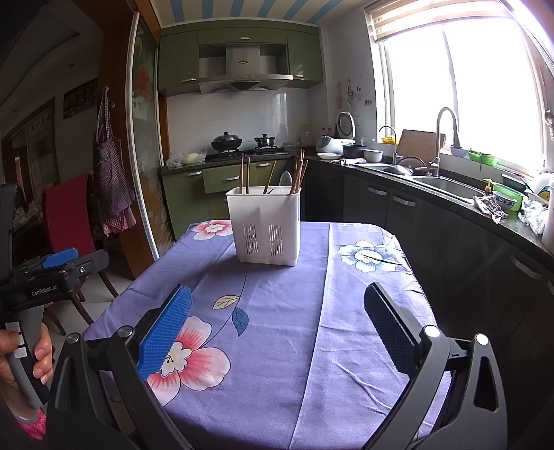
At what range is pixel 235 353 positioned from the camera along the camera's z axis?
0.854ft

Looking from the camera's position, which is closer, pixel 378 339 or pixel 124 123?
pixel 378 339

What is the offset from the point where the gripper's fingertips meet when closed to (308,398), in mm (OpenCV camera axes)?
(38, 166, 62)

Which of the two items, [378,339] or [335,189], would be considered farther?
[335,189]

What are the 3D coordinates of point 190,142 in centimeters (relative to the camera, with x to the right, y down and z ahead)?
(-97.6, -98.8, 218.3)

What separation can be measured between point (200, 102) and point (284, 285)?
242.7cm

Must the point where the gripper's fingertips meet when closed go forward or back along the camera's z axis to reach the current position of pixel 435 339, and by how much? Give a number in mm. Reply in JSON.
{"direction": "back", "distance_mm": 73}

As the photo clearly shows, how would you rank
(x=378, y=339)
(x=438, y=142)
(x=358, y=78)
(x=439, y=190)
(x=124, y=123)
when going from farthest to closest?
(x=358, y=78) → (x=124, y=123) → (x=438, y=142) → (x=439, y=190) → (x=378, y=339)

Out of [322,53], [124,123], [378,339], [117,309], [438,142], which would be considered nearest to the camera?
[378,339]

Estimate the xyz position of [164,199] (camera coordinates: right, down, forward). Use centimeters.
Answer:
(-109.7, -28.8, 190.3)

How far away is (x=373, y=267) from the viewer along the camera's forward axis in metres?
0.425

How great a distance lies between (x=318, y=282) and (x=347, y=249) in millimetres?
151

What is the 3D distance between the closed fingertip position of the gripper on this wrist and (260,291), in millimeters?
269

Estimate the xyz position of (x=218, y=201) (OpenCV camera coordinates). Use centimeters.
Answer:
(-55.1, -26.4, 200.4)

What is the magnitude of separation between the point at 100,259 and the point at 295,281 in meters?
0.335

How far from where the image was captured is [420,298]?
31.5cm

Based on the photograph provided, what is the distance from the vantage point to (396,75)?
1.242 m

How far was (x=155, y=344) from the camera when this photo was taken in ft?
0.229

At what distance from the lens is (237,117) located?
2229mm

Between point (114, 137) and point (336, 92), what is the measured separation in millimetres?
2132

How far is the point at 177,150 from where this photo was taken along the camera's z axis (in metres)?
2.169

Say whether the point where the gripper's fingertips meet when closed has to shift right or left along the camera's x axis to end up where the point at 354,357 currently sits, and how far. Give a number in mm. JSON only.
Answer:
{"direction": "right", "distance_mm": 107}

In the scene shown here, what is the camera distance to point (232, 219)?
1.430 feet

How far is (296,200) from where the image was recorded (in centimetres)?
39.1

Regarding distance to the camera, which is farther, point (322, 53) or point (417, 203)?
point (322, 53)

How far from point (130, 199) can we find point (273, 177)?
132.4 centimetres

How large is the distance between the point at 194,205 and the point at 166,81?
1.339m
